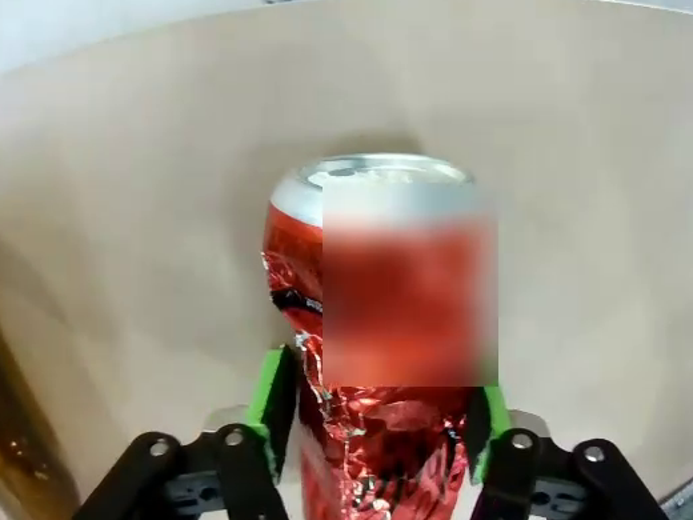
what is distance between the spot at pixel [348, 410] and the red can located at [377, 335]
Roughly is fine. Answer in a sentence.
The distance from the spot at pixel [348, 410] to the red can located at [377, 335] is 2 centimeters.

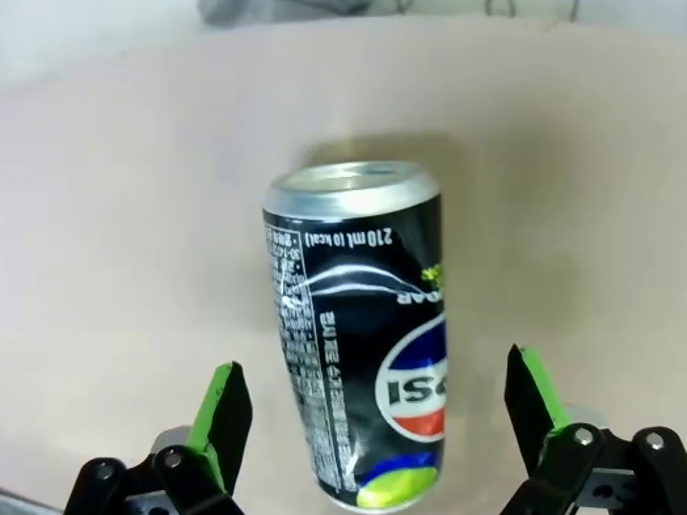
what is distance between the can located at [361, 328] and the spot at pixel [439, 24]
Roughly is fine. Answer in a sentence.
The distance from the can located at [361, 328] to the spot at pixel [439, 24] is 10 centimeters.

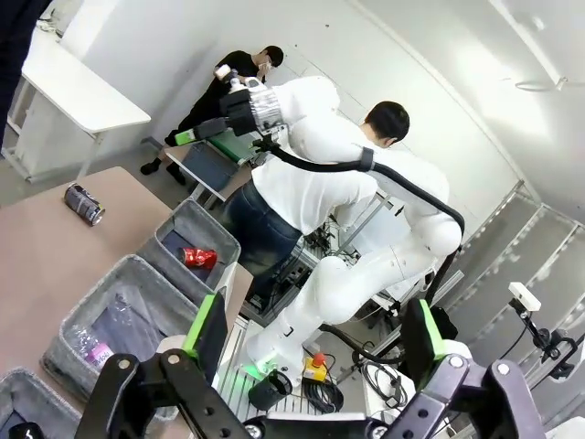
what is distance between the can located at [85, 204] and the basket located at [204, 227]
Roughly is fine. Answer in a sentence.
The distance from the can located at [85, 204] to the basket located at [204, 227] is 37 centimeters.

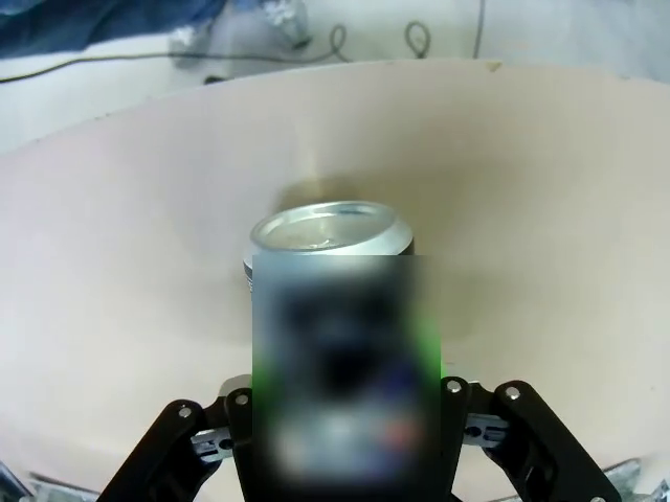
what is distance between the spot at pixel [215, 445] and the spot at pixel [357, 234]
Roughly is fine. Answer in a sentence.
The distance from the spot at pixel [215, 445] to the spot at pixel [357, 234] is 7 centimeters.

